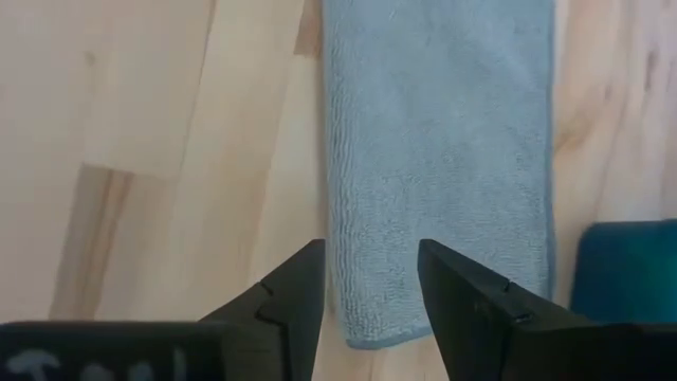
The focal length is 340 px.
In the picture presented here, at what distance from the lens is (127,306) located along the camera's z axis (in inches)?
6.57

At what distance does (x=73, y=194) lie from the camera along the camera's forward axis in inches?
6.34

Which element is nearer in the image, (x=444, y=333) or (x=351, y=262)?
(x=444, y=333)

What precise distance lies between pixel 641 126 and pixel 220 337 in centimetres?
32.5

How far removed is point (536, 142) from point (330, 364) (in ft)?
0.630

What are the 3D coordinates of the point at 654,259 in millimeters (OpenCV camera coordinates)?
(175, 38, 189)

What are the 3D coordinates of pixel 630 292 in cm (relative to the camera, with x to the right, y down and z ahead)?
(16.9, 5.9, 19.8)

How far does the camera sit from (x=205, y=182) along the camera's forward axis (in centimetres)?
17.6

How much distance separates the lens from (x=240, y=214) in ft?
0.592

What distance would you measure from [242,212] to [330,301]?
6.9 cm

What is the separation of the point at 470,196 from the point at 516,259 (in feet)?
0.181

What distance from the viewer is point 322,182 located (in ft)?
0.627

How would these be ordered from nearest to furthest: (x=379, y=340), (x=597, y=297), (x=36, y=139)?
(x=36, y=139) < (x=379, y=340) < (x=597, y=297)

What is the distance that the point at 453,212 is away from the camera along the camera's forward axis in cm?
21.2

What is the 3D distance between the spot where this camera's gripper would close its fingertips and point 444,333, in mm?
33

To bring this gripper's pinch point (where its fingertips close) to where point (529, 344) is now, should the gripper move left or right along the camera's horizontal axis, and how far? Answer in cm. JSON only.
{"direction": "right", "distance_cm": 1.9}

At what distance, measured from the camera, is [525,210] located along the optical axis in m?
0.226

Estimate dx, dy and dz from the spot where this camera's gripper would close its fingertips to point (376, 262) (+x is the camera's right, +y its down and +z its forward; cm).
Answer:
(1.0, 2.3, 8.9)

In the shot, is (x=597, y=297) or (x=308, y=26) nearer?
(x=308, y=26)

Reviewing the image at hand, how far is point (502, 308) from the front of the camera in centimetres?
6.3

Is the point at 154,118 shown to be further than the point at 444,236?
No

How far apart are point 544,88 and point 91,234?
279 mm

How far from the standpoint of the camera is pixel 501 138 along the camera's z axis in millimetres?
221

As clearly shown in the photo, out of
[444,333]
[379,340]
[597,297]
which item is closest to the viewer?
[444,333]

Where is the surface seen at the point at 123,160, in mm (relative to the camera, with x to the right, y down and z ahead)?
(-106, -15, 166)

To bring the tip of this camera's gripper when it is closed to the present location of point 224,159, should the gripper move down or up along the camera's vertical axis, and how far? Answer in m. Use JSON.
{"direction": "up", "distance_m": 0.035}

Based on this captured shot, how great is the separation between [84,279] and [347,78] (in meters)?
0.168
